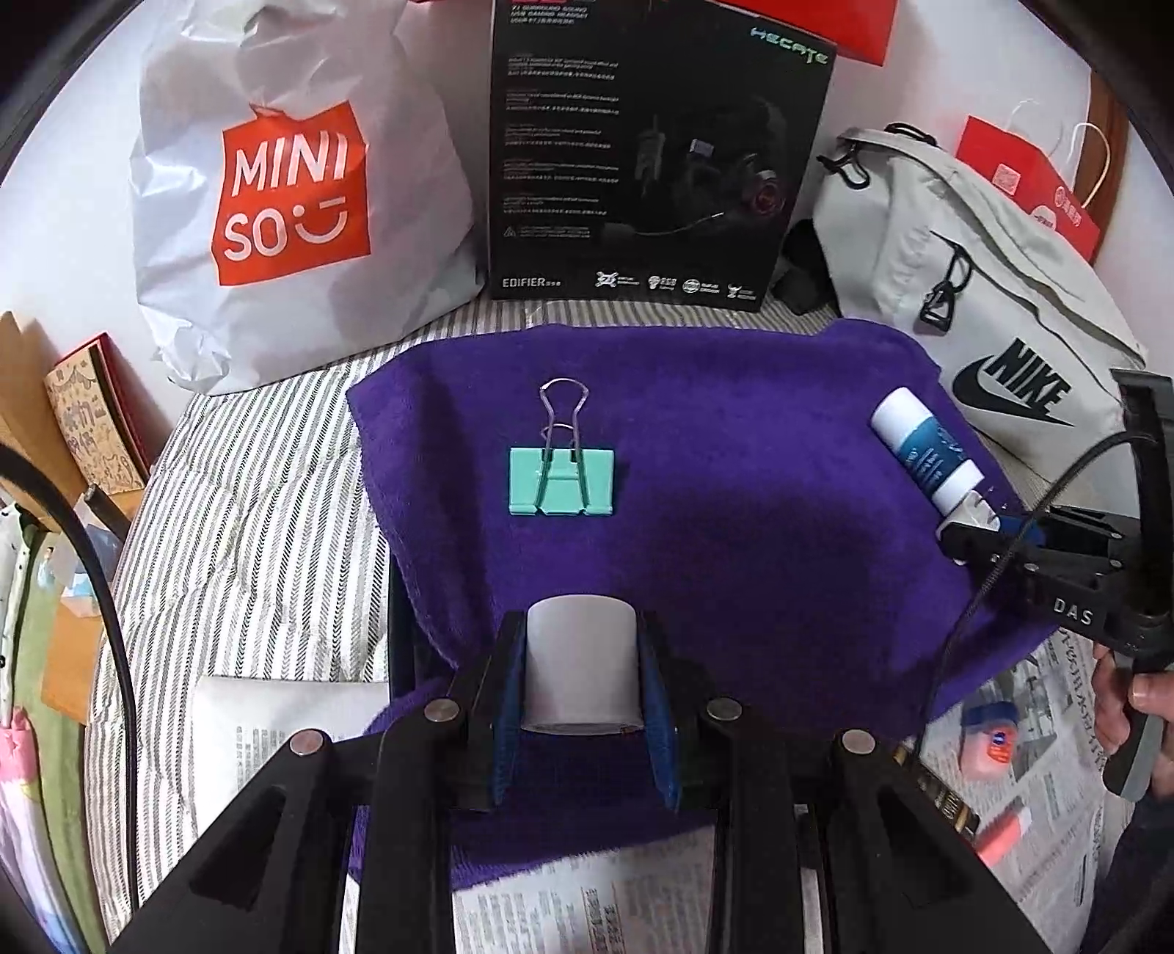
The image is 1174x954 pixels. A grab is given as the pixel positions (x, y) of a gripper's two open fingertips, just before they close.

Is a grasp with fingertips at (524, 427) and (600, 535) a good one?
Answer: No

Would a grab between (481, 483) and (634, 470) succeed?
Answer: Yes

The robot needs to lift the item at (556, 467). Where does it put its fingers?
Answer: [[495, 476], [627, 492]]

